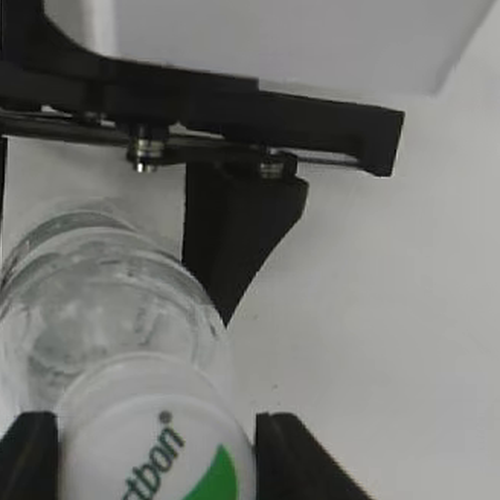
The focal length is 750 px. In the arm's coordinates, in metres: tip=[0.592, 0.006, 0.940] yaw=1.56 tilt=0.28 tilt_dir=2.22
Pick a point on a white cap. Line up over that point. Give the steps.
White cap: pixel (156, 459)
Spot straight below the gripper: (157, 473)
Error right in the image ≈ -0.002 m
Error up in the image ≈ 0.007 m
Image right, in the arm's axes = (cos(yaw), sin(yaw)) = (cos(1.56), sin(1.56)) = (0.011, 1.000)
Image up, in the arm's axes = (-sin(yaw), cos(yaw)) = (-1.000, 0.011)
Move = error right × image right + error up × image up = -0.002 × (0.011, 1.000) + 0.007 × (-1.000, 0.011) = (-0.007, -0.002) m
New position = tip + move = (0.592, 0.006) + (-0.007, -0.002) = (0.585, 0.004) m
Distance to move = √((-0.007)² + (-0.002)²) = 0.007 m
Lined up already (within 0.02 m)? 0.007 < 0.02, so yes
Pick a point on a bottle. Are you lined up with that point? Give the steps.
Bottle: pixel (105, 337)
Spot straight below the gripper: (157, 473)
Error right in the image ≈ -0.002 m
Error up in the image ≈ 0.012 m
Image right, in the arm's axes = (cos(yaw), sin(yaw)) = (cos(1.56), sin(1.56)) = (0.011, 1.000)
Image up, in the arm's axes = (-sin(yaw), cos(yaw)) = (-1.000, 0.011)
Move = error right × image right + error up × image up = -0.002 × (0.011, 1.000) + 0.012 × (-1.000, 0.011) = (-0.012, -0.002) m
New position = tip + move = (0.592, 0.006) + (-0.012, -0.002) = (0.580, 0.004) m
Distance to move = √((-0.012)² + (-0.002)²) = 0.012 m
Lined up (within 0.02 m)? 0.012 < 0.02, so yes
